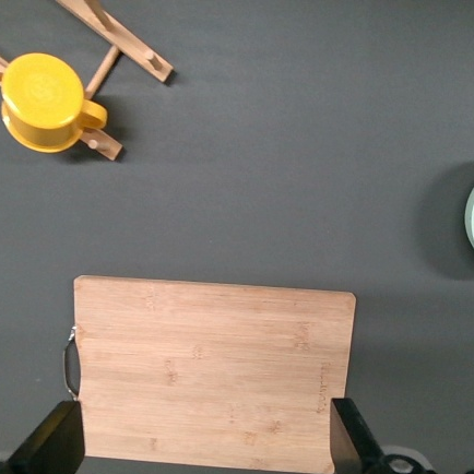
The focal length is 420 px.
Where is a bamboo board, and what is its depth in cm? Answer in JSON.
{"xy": [221, 376], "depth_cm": 51.5}
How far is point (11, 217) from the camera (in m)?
0.499
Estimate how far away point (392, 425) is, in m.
0.533
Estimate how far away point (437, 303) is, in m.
0.499
